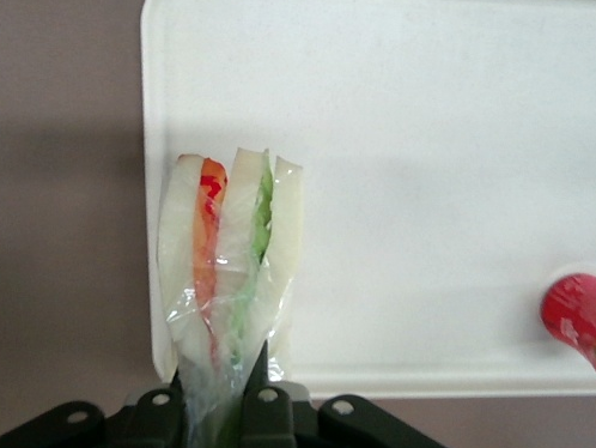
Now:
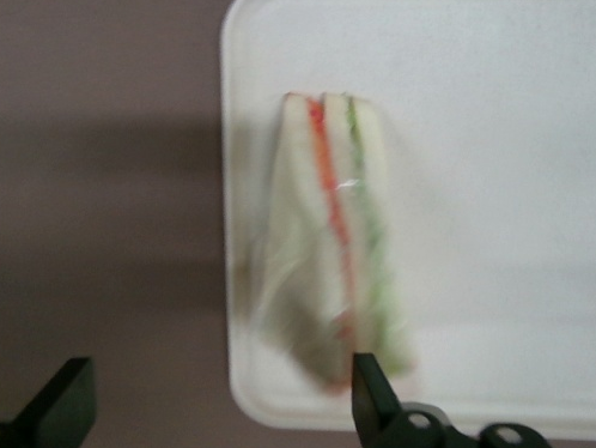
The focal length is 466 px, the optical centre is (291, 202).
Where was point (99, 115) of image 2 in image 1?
[17, 94]
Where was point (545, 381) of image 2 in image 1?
[445, 347]
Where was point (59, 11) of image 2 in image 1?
out of view
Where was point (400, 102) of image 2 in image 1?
[311, 88]
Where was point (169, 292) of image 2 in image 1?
[90, 272]
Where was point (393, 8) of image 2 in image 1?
[304, 1]
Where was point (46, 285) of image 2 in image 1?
out of view
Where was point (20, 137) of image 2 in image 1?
out of view
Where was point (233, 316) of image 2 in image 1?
[155, 293]
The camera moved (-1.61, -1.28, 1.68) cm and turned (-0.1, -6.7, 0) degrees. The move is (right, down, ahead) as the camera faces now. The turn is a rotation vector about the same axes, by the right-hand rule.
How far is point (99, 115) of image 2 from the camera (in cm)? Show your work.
Match in image 1: (17, 94)
Lens distortion: small
Without the rotation = (17, 94) rotated by (0.1, 6.7, 0) degrees = (86, 99)
Disparity in y = 99 - 115 = -16 px
Pixels from centre = 99 - 202 = -103 px
Depth = (focal length · move down - pixels from centre · move ahead) / disparity = (466 · (-1.28) - (-103) · 1.68) / (-16) = (-596.48 - (-173.04)) / (-16) = -423.44 / (-16) = 26.5 cm
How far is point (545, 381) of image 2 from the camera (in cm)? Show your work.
Match in image 1: (445, 347)
Lens distortion: small
Without the rotation = (445, 347) rotated by (0.1, 6.7, 0) degrees = (508, 353)
Disparity in x = 508 - 545 = -37 px
Pixels from centre = 508 - 291 = 217 px
Depth = (focal length · move right - pixels from centre · move ahead) / disparity = (466 · (-1.61) - 217 · 1.68) / (-37) = (-750.26 - 364.56) / (-37) = -1114.82 / (-37) = 30.1 cm
